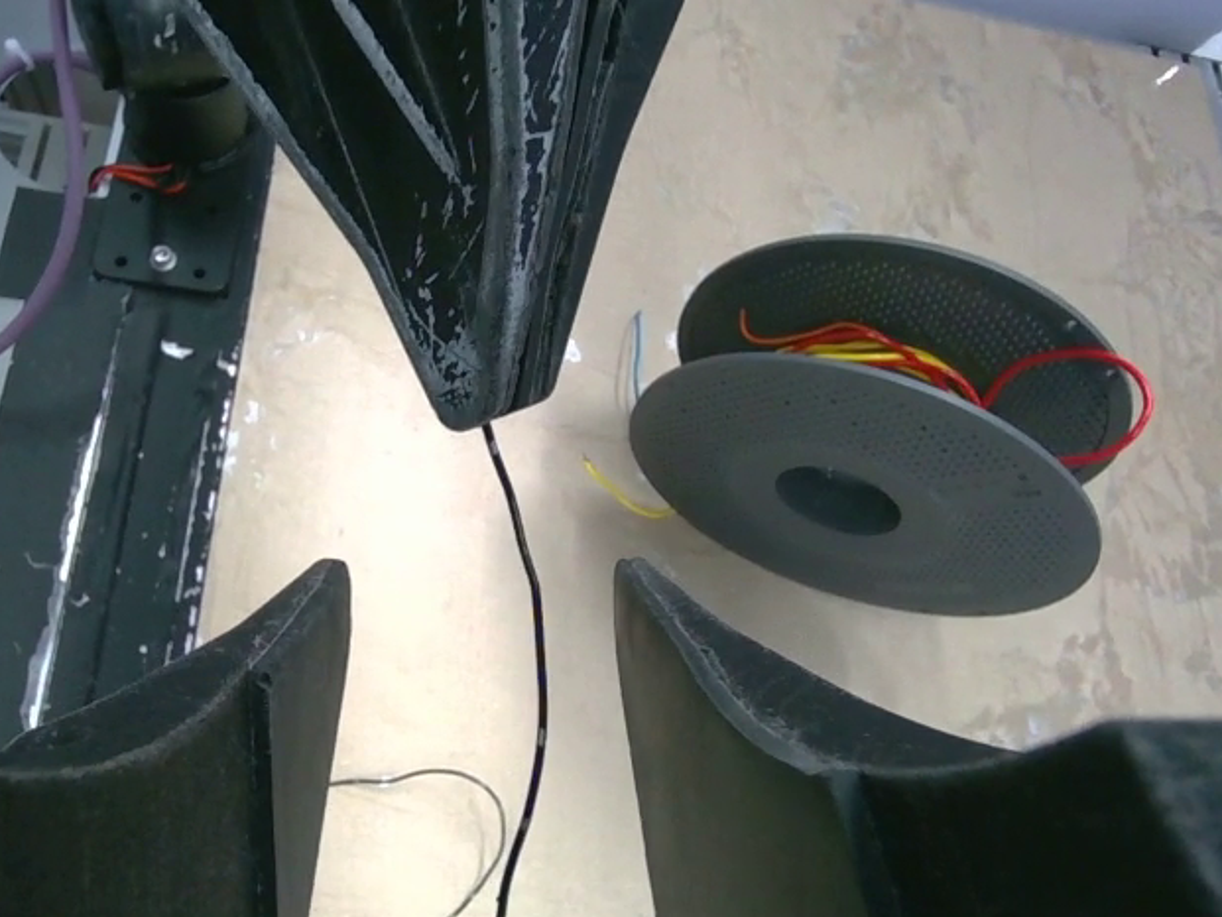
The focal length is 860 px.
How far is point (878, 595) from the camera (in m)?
0.43
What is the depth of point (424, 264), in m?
0.12
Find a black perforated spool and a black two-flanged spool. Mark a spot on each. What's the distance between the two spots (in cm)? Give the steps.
Black perforated spool: pixel (760, 463), depth ≈ 38.0 cm
Black two-flanged spool: pixel (900, 496), depth ≈ 35.2 cm
Offset in the image plane ≈ 5.2 cm
Depth offset = 38.0 − 35.2 = 2.8 cm
Total distance = √(offset in the image plane² + depth offset²) = √(5.2² + 2.8²) = 5.9 cm
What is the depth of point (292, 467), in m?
0.44
